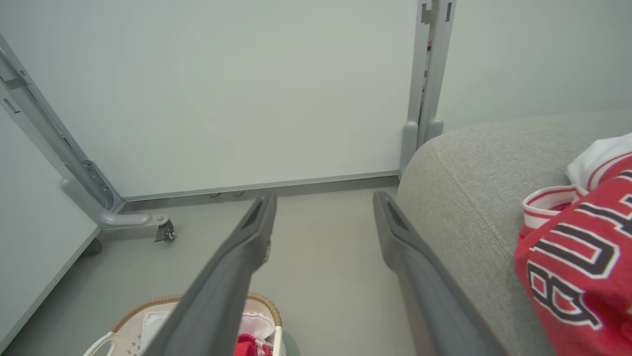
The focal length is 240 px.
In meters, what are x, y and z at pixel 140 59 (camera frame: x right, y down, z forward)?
(-0.408, -0.275, 0.554)

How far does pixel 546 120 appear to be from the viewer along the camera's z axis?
34.8cm

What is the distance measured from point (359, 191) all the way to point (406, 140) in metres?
0.22

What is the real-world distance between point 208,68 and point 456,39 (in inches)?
22.67

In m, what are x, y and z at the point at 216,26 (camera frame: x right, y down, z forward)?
(-0.213, -0.325, 0.518)

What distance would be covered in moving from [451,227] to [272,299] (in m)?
0.42

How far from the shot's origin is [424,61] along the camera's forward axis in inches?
22.38

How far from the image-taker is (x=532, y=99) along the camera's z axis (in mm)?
612

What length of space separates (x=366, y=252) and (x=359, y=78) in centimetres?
43.1

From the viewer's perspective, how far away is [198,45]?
1.767 ft

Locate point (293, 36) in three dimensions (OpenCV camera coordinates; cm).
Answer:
(-4.8, -31.1, 53.2)

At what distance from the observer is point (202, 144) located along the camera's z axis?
69.1 centimetres

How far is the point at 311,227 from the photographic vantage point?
705 mm

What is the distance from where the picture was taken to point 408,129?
2.141 feet

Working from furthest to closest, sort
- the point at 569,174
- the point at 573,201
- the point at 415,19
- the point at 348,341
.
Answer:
the point at 415,19 > the point at 348,341 > the point at 569,174 > the point at 573,201

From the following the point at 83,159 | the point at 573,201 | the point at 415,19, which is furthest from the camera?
the point at 83,159

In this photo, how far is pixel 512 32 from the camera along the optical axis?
52.4 cm

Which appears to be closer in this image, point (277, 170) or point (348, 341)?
point (348, 341)

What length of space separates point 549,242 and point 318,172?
24.05 inches

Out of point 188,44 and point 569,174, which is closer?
point 569,174

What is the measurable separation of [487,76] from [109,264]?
114.8 cm

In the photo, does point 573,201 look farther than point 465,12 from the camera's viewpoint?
No

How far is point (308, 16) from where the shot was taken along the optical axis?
0.51m
